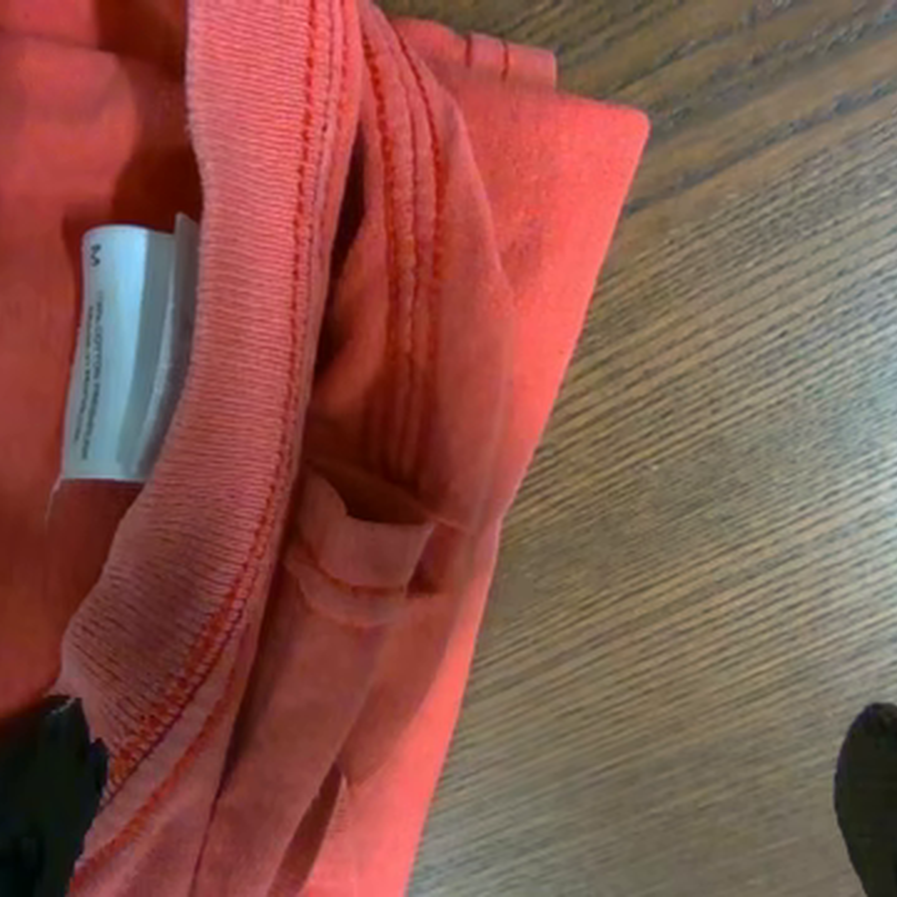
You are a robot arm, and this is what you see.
forward TCP travel left to the small white sewn-in label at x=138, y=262: 34 millimetres
fingertip-to-fabric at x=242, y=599 lateral offset: Left 29 millimetres
the small white sewn-in label sideways distance from gripper: Left 43 millimetres
axial distance tip to the fabric: 14 millimetres
wrist cam up-down from the gripper's centerline to the small white sewn-in label: Up 49 millimetres
